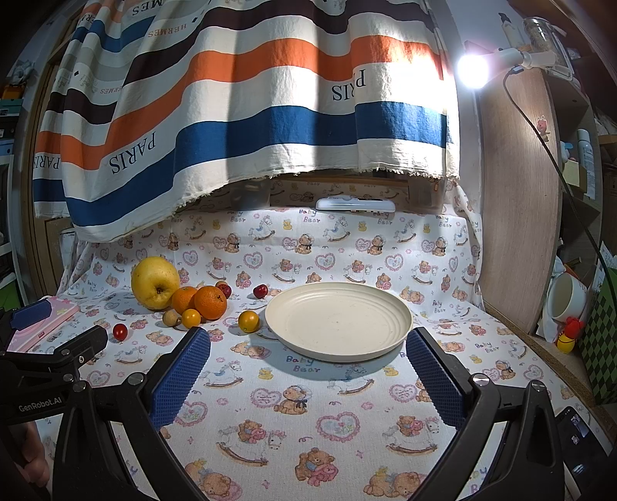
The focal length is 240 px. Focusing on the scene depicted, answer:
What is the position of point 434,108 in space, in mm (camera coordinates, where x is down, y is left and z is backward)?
(-250, -207, -291)

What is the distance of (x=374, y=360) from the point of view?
0.24 meters

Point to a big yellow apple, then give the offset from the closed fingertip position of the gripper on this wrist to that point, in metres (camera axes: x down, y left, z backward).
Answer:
(155, 282), offset (-0.002, 0.232, -0.173)

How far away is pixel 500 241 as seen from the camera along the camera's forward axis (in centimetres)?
33.3

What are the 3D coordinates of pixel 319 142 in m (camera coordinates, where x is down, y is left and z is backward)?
(-0.214, -0.020, -0.392)

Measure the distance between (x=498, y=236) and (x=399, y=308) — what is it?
0.830ft

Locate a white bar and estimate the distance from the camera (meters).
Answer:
[355,203], 0.393 meters

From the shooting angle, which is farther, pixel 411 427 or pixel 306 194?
pixel 306 194

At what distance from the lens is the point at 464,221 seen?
1.335 feet

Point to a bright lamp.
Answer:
[472,71]

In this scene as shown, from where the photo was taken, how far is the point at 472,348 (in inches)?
9.89

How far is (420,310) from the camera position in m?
0.40

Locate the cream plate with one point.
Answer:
(386, 347)

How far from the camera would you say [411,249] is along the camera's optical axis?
42.1cm

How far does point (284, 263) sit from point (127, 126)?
428mm

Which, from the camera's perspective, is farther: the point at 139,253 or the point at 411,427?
the point at 139,253

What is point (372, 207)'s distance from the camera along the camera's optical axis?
0.39 metres

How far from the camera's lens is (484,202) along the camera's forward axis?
0.38m

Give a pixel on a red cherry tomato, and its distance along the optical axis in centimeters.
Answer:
(120, 332), 23.4 centimeters

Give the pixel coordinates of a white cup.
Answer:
[565, 297]

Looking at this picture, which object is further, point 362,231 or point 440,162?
point 362,231

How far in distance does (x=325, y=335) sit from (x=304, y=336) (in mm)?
26

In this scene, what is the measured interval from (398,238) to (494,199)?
0.22 m
